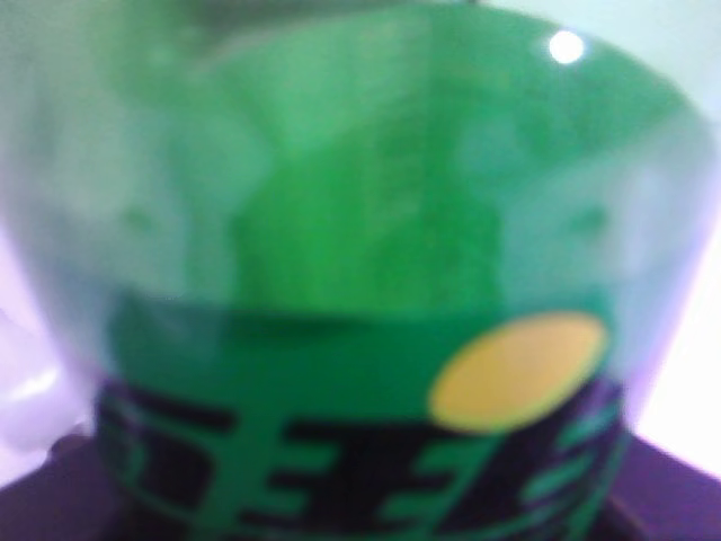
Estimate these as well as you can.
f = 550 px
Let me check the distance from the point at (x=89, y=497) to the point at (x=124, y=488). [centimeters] 0.4
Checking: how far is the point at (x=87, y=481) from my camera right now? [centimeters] 6.7
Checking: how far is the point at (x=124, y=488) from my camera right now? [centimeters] 6.5
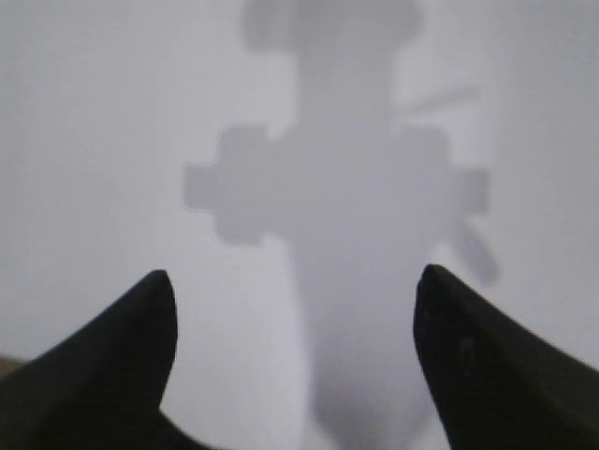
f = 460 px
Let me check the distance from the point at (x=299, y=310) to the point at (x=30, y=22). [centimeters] 16.0
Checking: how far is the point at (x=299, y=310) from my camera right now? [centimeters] 18.4
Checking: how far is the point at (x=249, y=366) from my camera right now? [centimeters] 18.8
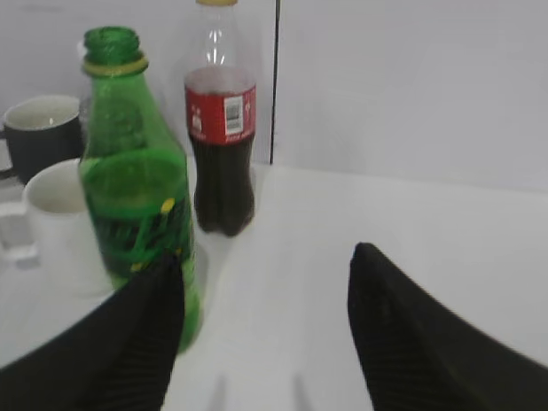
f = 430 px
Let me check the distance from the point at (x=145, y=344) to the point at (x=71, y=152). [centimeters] 45.2
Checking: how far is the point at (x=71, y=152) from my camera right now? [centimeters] 48.6
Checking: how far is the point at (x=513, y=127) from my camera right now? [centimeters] 48.6
